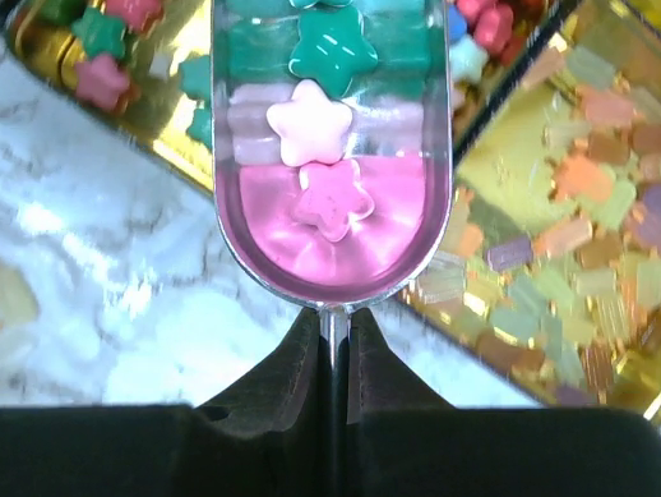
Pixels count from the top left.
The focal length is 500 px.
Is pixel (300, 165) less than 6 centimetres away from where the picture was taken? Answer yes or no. No.
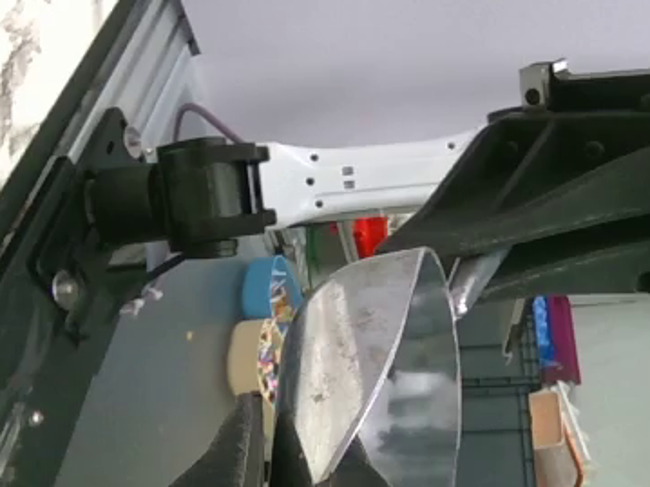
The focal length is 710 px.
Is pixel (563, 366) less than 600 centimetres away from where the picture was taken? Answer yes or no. Yes.
